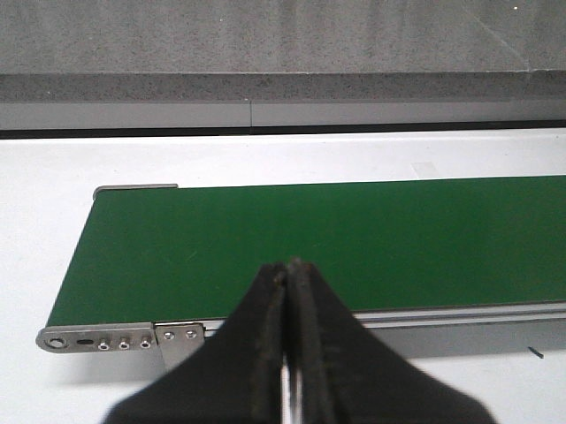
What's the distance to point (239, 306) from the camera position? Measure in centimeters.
9.3 cm
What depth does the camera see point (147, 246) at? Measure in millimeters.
368 mm
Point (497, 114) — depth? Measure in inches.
25.0 in
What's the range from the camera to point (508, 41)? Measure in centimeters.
65.5 cm
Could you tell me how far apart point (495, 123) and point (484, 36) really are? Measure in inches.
5.4 in
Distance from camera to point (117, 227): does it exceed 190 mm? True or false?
true
